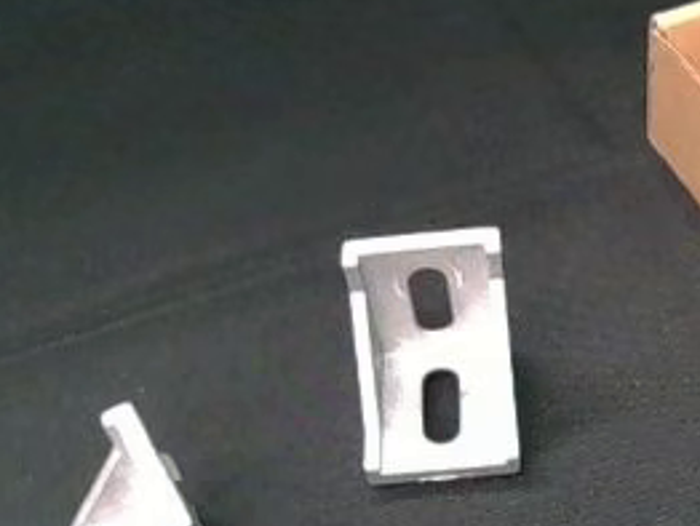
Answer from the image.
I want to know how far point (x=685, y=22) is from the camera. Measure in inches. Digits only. 10.9
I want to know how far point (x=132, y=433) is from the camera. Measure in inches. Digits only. 8.2
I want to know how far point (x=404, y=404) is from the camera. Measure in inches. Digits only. 9.7
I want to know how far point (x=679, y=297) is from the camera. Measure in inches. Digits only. 10.4
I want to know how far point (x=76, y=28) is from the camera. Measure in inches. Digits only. 15.6
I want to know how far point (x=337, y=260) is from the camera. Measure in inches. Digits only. 11.6
